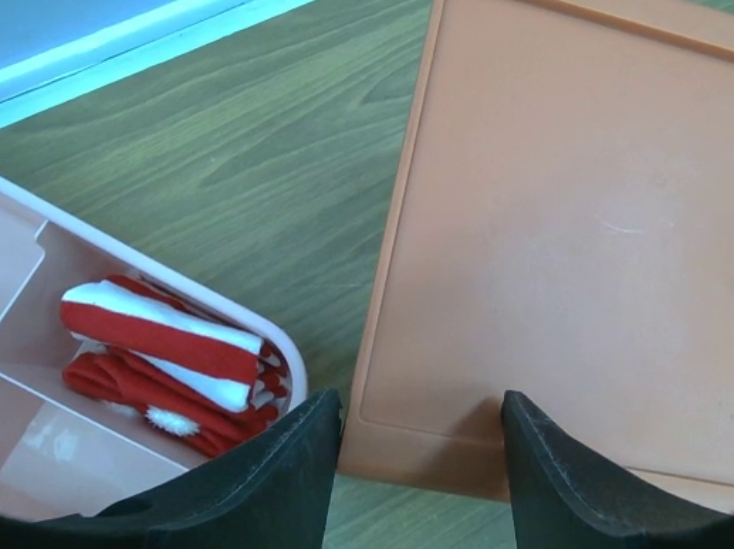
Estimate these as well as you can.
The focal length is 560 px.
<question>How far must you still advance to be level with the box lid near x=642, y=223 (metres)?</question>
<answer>0.05 m or so.</answer>
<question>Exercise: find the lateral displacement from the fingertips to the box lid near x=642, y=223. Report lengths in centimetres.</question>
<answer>For the box lid near x=642, y=223: 7 cm right.</answer>
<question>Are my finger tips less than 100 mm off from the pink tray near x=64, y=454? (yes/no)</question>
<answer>no</answer>
